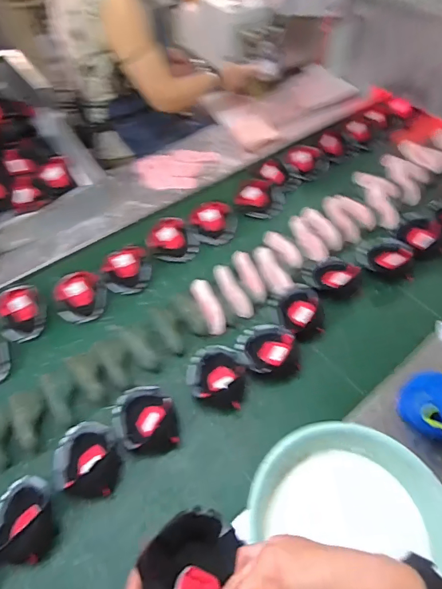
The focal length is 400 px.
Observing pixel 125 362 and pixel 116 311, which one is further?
pixel 116 311

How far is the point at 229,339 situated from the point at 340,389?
272 millimetres

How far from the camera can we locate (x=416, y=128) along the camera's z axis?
1.41 m

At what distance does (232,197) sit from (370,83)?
865mm

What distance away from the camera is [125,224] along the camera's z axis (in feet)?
3.73

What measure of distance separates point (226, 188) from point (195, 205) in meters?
0.11

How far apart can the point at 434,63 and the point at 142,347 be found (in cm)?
136.2

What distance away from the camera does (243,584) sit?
331 mm

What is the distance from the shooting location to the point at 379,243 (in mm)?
1118

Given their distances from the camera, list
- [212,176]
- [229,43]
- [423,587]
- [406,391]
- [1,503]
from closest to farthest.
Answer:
1. [423,587]
2. [1,503]
3. [406,391]
4. [212,176]
5. [229,43]

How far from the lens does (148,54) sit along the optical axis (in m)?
1.13

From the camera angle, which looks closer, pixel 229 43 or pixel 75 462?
pixel 75 462

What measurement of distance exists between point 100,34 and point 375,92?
101.2 centimetres

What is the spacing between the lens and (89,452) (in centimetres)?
77.8

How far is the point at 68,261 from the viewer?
1.04 metres

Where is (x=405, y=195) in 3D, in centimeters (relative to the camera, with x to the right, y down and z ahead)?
(57.7, -30.8, 126.1)

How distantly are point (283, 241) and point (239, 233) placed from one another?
0.14 metres

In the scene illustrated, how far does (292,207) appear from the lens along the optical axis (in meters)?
1.28

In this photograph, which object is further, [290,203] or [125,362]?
[290,203]

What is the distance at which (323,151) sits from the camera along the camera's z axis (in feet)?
4.51

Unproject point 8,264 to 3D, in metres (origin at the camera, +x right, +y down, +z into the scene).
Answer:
(-0.545, -0.077, 1.035)

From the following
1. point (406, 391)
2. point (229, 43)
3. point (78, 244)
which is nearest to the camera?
point (406, 391)

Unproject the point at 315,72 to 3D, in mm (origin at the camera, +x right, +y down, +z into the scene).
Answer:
(385, -902, 1641)
